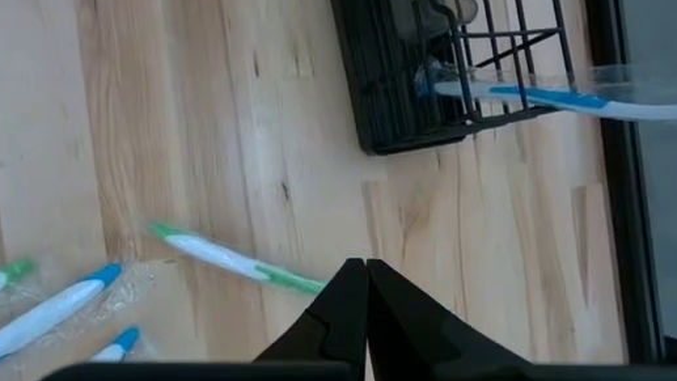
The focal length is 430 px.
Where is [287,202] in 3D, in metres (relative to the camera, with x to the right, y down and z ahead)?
(-0.032, 0.007, 0.261)

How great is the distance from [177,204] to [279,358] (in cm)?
19.5

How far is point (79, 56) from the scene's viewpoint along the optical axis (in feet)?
0.719

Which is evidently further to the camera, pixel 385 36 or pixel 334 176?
pixel 334 176

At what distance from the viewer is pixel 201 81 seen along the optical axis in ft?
0.803

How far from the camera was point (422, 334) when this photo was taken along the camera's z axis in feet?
0.218

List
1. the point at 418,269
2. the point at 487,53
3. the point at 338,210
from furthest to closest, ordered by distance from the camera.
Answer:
1. the point at 487,53
2. the point at 418,269
3. the point at 338,210

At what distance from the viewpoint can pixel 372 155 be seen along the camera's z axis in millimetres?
282

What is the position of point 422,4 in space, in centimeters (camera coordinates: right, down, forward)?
(4.0, -9.0, 20.9)

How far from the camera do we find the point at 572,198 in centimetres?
36.8

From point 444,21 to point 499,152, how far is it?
0.514 ft

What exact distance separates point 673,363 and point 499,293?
222 millimetres

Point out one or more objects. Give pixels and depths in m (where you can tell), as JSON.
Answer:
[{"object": "holder", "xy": [417, 84]}, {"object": "green-and-white toothbrush", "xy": [233, 261], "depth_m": 0.236}]

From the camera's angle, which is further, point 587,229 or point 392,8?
point 587,229

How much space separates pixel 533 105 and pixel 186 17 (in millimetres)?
199

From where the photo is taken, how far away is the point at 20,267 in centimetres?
20.1

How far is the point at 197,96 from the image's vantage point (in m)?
0.243

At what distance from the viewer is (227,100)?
9.86 inches
